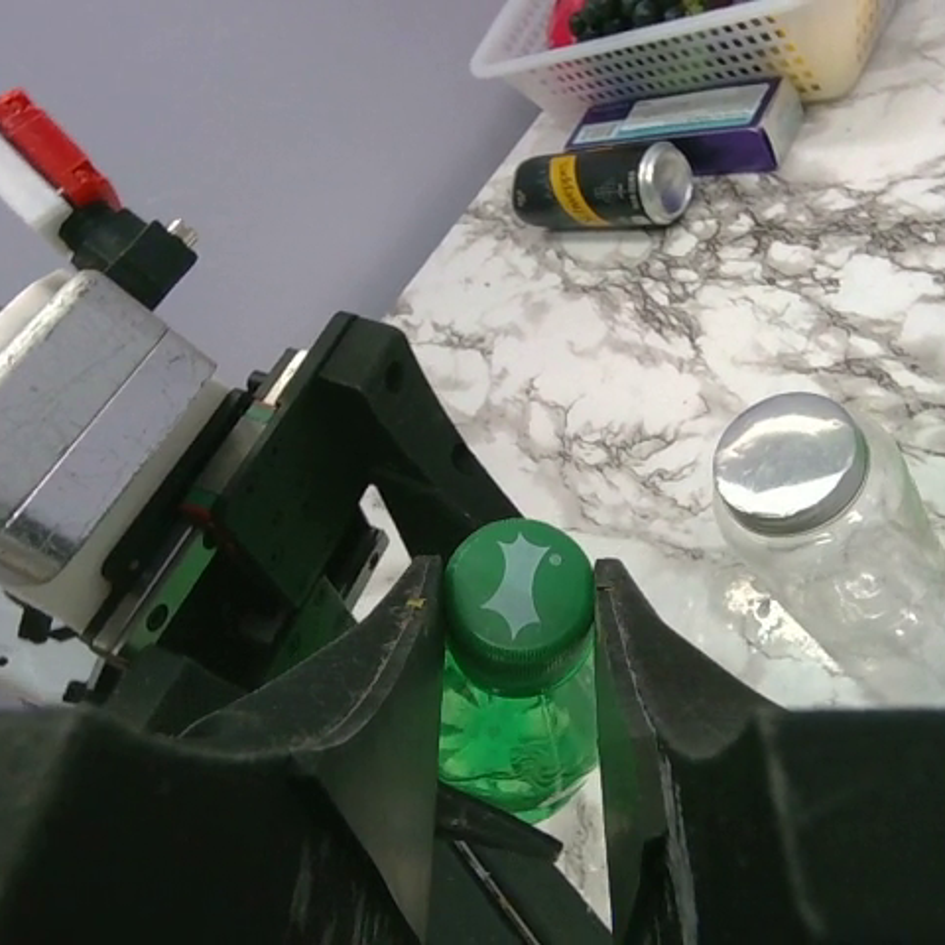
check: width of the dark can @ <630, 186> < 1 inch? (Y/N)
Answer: N.
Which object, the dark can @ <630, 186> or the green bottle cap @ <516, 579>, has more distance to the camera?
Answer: The dark can, I'd say.
